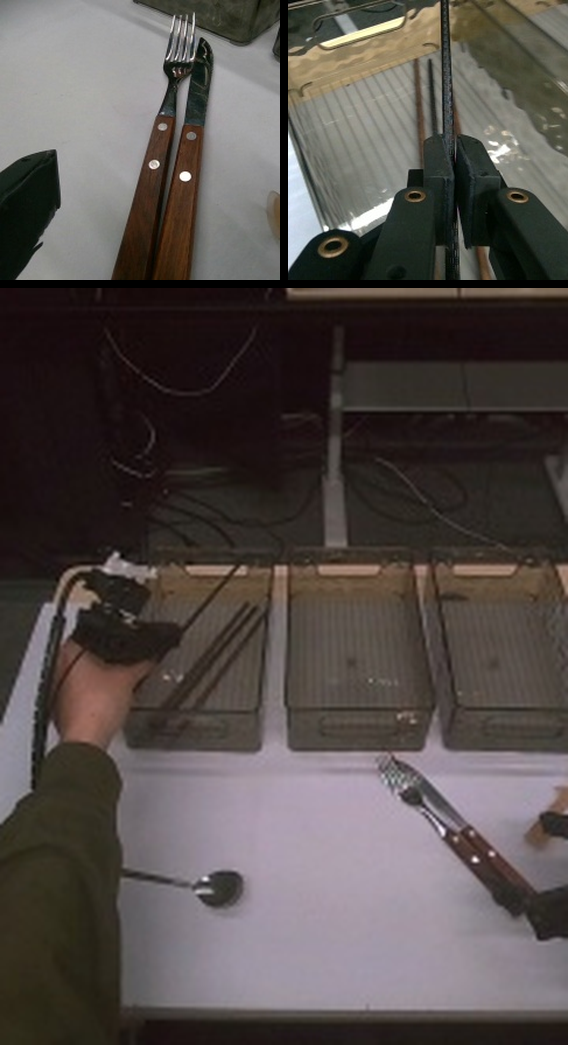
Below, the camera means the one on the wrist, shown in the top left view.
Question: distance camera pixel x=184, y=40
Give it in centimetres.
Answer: 21.3 cm, roughly.

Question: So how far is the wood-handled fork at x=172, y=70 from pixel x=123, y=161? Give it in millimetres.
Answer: Around 85 mm, point to point.

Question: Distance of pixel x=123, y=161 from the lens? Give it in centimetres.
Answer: It's 15.2 cm away.

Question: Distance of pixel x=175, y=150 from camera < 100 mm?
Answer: no

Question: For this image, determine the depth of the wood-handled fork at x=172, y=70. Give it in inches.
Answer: The depth is 7.6 in.

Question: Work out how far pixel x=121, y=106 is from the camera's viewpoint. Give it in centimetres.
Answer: The depth is 18.1 cm.

